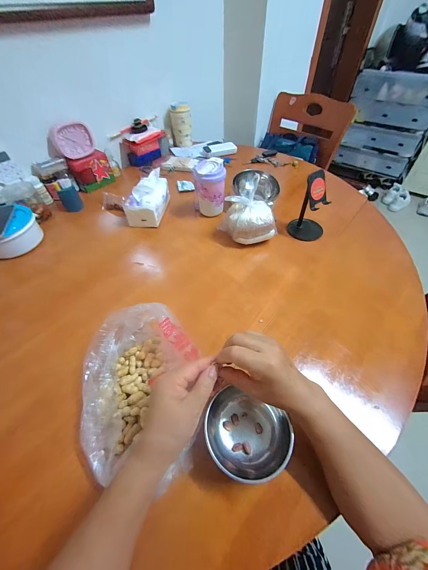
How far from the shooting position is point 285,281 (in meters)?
0.533

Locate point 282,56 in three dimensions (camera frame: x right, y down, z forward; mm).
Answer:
(330, -1096, 1087)

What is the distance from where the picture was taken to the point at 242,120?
4.023ft

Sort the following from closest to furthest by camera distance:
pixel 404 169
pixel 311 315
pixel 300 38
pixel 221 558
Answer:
pixel 221 558 → pixel 311 315 → pixel 300 38 → pixel 404 169

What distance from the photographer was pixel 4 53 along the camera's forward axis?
2.564ft

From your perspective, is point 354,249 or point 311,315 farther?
point 354,249

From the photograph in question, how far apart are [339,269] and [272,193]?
1.021ft

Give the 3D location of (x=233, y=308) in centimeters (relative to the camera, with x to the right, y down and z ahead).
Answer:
(4.3, 5.0, 49.5)

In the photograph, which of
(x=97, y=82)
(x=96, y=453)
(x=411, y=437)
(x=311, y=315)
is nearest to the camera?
(x=96, y=453)

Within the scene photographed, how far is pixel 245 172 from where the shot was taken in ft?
2.287

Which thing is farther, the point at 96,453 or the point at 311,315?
the point at 311,315

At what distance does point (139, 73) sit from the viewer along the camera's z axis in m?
0.962

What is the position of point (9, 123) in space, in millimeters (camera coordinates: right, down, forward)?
(-812, -642, 899)

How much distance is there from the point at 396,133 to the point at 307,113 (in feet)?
4.500

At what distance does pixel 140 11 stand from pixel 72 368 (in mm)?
1200

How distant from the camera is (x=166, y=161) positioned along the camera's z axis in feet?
3.149

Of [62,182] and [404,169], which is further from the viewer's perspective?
[404,169]

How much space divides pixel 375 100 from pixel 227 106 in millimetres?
1557

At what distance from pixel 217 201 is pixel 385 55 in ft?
7.714

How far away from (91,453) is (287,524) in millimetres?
270

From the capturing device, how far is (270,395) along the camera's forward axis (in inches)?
10.89

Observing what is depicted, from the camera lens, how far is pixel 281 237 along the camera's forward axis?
643mm

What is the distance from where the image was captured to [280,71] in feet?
3.720
